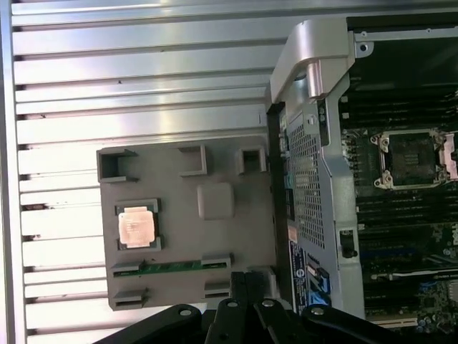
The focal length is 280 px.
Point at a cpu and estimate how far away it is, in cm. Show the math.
Pixel: (138, 226)
Edge pixels: (134, 207), (138, 247)
Size in the image = sqrt((138 - 134)^2 + (247 - 207)^2) = 40 px
Real size: about 5.0 cm
Distance from the camera = focal length * real size / size in the image = 280 * 5.0 / 40 = 35.0 cm
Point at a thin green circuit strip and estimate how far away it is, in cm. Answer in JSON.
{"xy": [172, 266], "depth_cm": 34.9}
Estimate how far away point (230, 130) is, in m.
0.38
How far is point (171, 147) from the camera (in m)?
0.37
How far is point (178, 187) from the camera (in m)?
0.36
